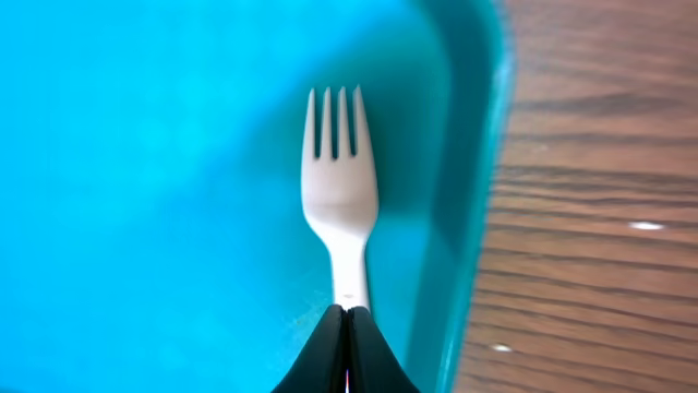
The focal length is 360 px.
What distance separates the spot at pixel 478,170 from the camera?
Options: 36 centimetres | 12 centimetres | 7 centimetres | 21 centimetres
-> 12 centimetres
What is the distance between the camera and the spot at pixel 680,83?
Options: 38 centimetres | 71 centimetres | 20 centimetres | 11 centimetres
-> 11 centimetres
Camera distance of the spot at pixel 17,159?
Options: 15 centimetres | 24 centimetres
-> 15 centimetres
